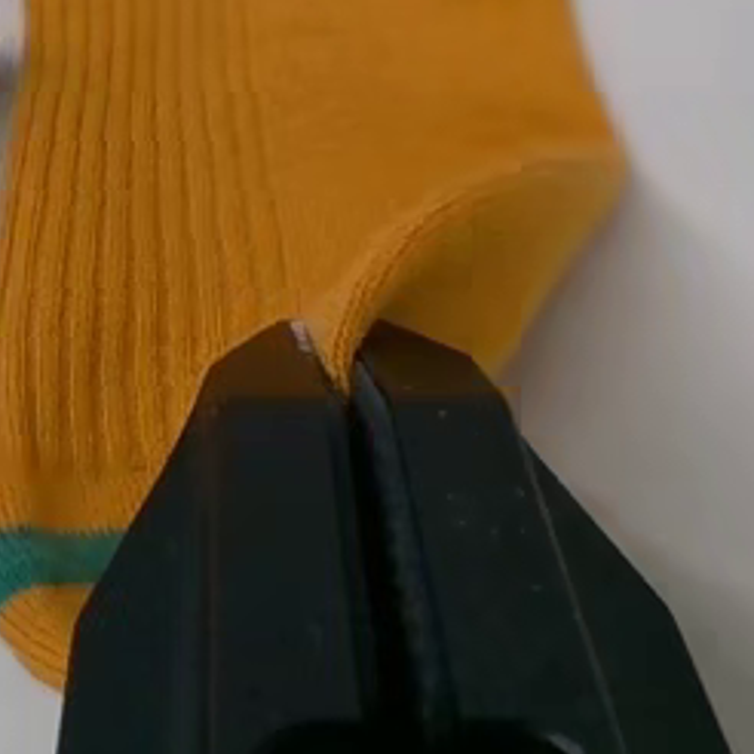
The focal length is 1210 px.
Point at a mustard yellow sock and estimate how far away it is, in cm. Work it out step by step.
Location: (311, 102)
Edges: (22, 93), (596, 93)
Size in pixels = 596 - 22 = 574 px
Real size ~ 7.7 cm
Depth = focal length * real size / size in pixels = 1210 * 7.7 / 574 = 16.2 cm
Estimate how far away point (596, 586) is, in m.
0.064
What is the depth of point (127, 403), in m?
0.139
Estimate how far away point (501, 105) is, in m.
0.152
